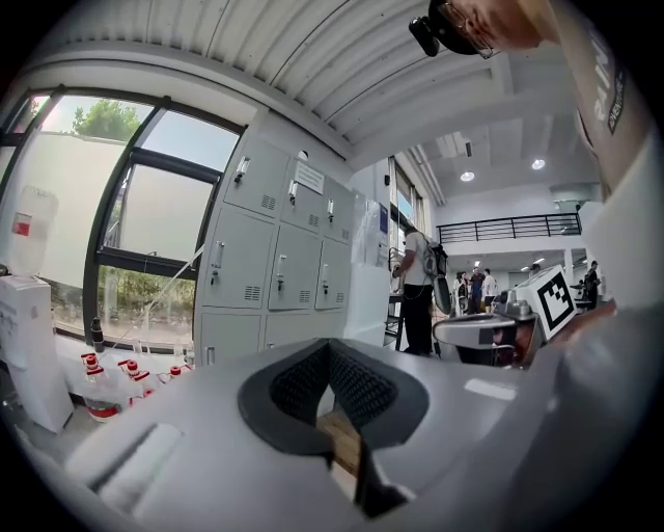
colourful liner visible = no
lockers position in the image = (275, 249)
